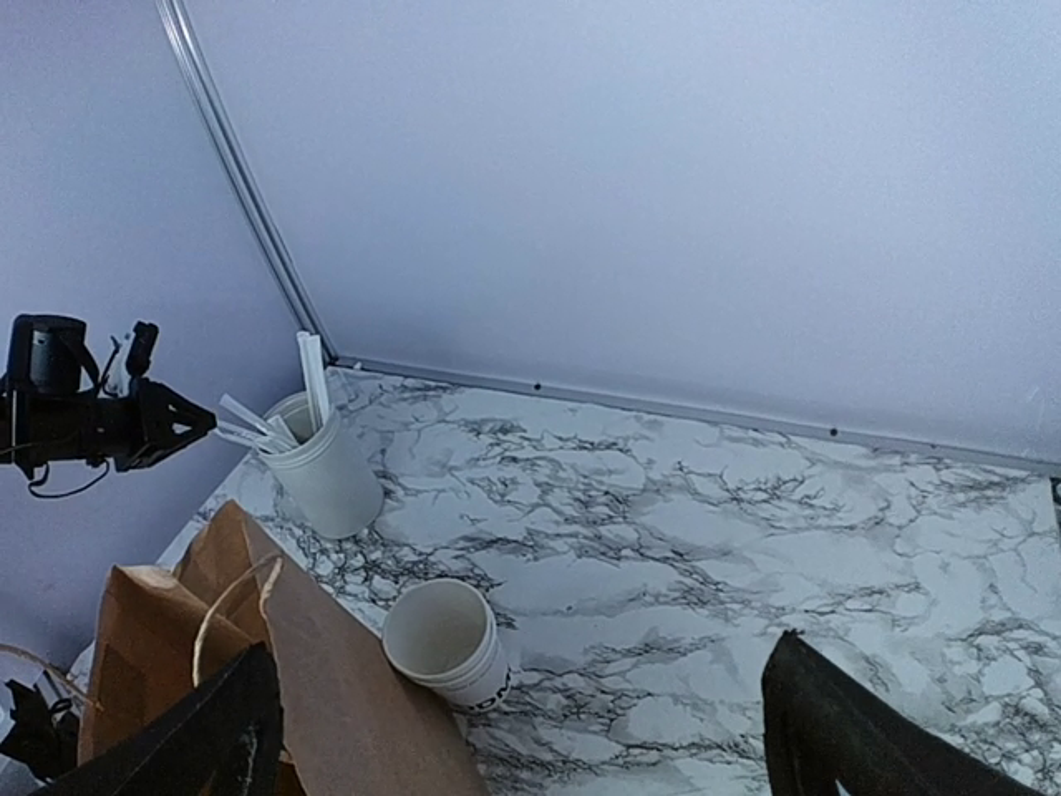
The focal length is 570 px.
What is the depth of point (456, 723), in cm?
46.4
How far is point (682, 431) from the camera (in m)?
0.675
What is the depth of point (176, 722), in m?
0.063
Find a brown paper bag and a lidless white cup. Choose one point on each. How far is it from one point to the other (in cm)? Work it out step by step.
Brown paper bag: pixel (370, 733), depth ≈ 26.0 cm
Lidless white cup: pixel (325, 473), depth ≈ 61.5 cm
Difference in the image plane ≈ 16.4 cm
Depth difference = 61.5 - 26.0 = 35.5 cm
Distance = sqrt(difference in the image plane^2 + depth difference^2) = sqrt(16.4^2 + 35.5^2) = 39.1 cm
